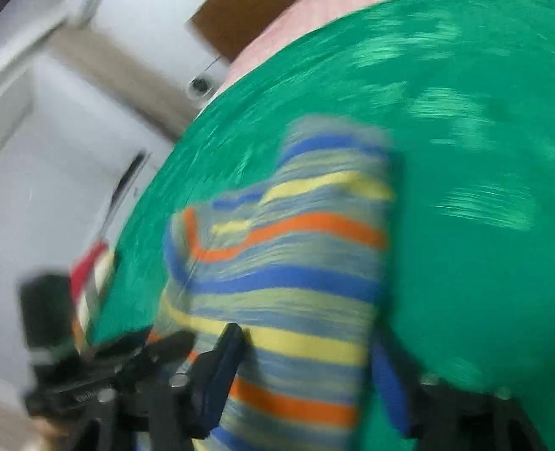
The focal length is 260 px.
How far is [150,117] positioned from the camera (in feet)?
6.554

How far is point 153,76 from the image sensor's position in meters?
1.937

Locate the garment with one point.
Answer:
(298, 284)

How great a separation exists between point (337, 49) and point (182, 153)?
20.45 inches

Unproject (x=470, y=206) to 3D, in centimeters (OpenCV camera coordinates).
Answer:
(8.5, -1.2, 9.4)

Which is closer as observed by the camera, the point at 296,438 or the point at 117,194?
the point at 296,438

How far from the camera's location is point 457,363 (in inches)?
2.58

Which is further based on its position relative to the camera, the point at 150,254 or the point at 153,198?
the point at 153,198

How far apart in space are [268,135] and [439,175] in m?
0.226

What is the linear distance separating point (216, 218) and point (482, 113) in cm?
22.7

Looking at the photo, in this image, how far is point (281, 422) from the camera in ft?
0.286

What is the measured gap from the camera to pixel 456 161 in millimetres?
112

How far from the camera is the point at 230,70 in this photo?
1532 millimetres

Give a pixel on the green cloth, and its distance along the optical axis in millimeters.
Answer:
(511, 266), 68 millimeters

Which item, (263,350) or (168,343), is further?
(168,343)

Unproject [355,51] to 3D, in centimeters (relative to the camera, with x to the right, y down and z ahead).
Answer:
(10.5, -26.1, 31.3)

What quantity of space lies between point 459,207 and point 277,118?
0.273 m

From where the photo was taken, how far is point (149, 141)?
6.970ft

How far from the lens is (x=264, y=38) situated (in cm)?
125.6
